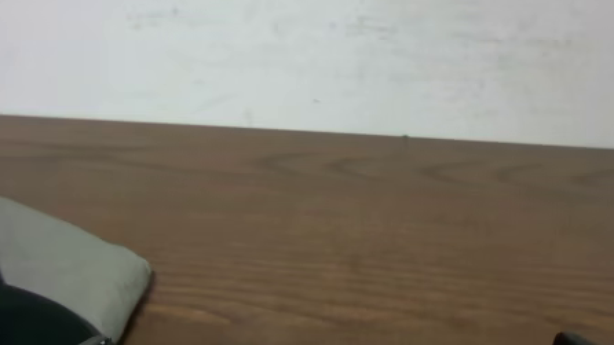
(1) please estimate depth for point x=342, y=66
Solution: 0.579 m
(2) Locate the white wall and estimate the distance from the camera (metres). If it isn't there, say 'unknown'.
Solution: x=362, y=35, 0.562 m
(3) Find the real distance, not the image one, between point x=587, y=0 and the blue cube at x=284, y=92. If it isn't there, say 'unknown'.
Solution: unknown
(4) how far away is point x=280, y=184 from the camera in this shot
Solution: 0.488 m
